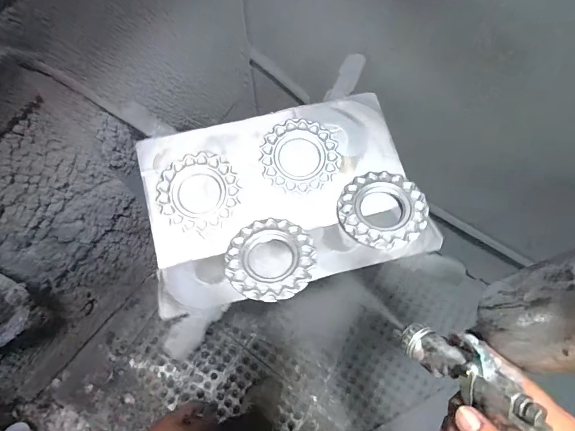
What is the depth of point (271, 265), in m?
0.625
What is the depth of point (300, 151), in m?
0.709
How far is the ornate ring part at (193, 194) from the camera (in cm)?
69.2
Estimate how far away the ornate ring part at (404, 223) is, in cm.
67.3
